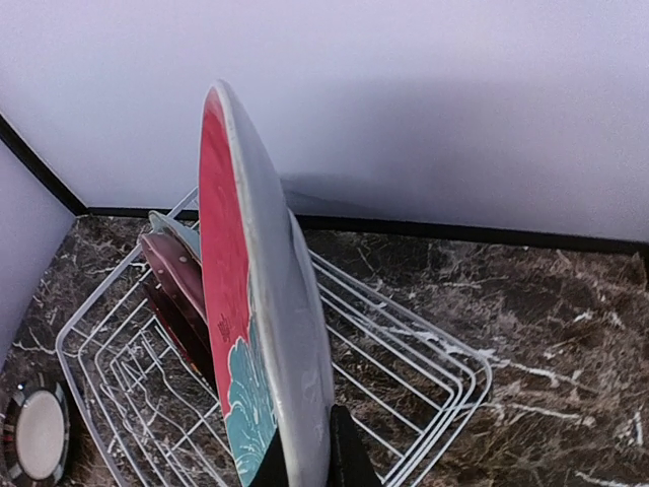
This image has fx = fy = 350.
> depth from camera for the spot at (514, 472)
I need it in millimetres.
258 mm from the camera.
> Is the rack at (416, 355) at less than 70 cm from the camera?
yes
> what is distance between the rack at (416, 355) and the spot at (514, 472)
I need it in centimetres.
17.2 cm or so.
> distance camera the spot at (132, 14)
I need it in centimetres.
Somewhere near 28.9 cm.
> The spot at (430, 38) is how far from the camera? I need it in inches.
Estimated at 10.0 in.
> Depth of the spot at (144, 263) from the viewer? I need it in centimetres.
Looks like 55.2 cm.
